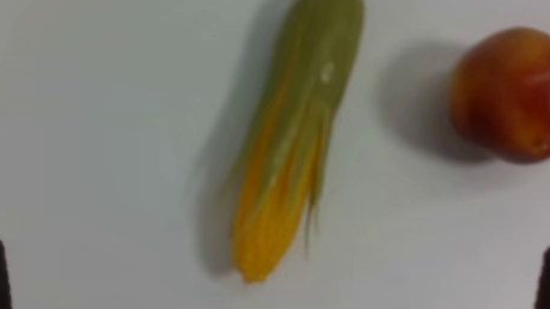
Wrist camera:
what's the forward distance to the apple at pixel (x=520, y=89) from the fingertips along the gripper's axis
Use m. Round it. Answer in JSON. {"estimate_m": 0.26}
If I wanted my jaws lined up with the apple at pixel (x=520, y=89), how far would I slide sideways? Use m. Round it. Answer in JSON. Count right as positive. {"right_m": 0.15}
